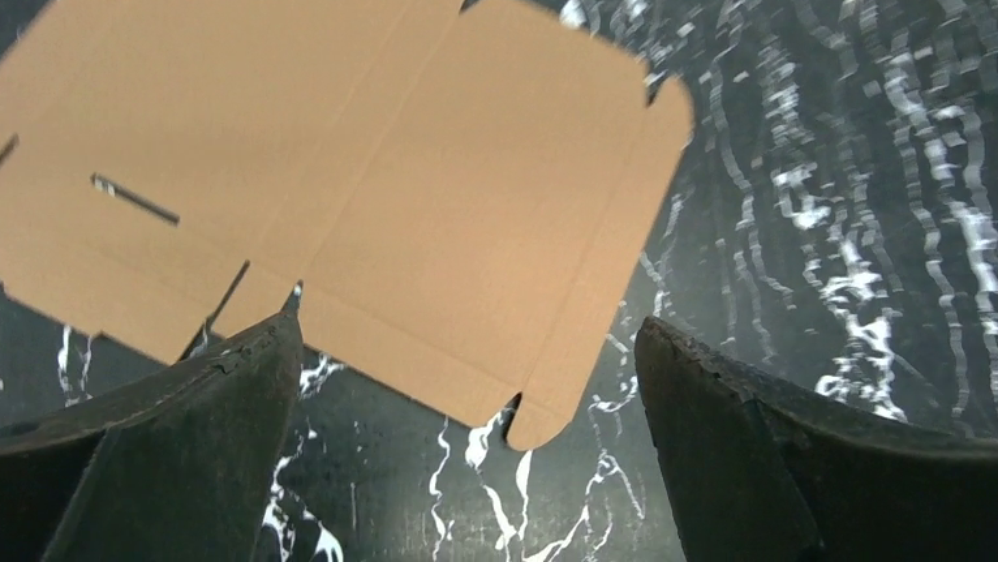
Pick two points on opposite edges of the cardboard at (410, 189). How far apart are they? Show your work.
Actual span ≈ 36.1 cm
Endpoints: (20, 40), (629, 273)
Apparent span = √((629 - 20)² + (273 - 40)²) = 652 px
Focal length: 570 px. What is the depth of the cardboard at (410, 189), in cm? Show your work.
Depth = focal length · actual span / apparent span = 570 · 36.1 / 652 = 31.6 cm
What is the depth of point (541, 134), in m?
0.34
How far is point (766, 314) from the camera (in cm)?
34.1
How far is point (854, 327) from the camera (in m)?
0.35
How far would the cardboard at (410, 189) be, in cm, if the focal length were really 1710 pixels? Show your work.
Depth = focal length · actual span / apparent span = 1710 · 36.1 / 652 = 94.7 cm
